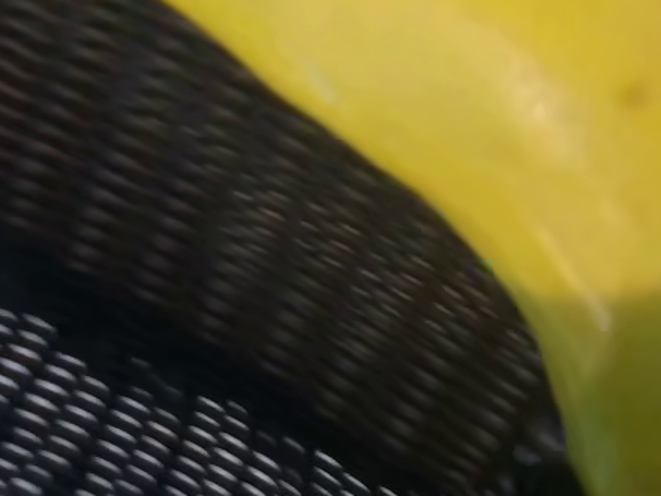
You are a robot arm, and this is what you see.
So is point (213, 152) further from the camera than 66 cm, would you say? no
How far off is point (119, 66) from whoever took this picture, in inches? The camera is 10.5 in from point (119, 66).
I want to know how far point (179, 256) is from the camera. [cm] Looks like 28.4 cm.
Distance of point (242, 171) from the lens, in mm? Roughly 275 mm from the viewpoint.
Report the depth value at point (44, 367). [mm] 277 mm from the camera.
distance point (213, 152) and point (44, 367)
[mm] The distance is about 98 mm.
